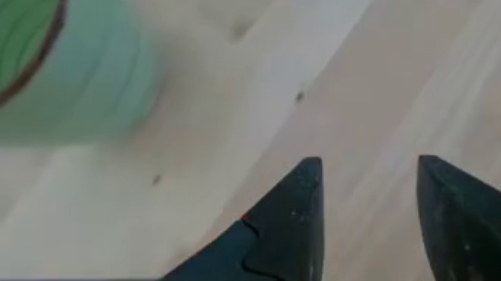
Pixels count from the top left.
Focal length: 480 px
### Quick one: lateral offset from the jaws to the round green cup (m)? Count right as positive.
-0.162

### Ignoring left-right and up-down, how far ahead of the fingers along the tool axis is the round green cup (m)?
0.120

